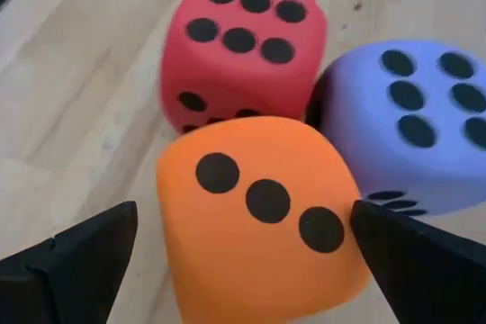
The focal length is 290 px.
If the picture were reflected across its vertical centre line, is the purple die at (405,108) then to the left or right of the orange die at (259,192)?
Left

Suppose the planner mirrors the frame horizontally. Which side, left or right, holds the purple die at (405,108)?
Left

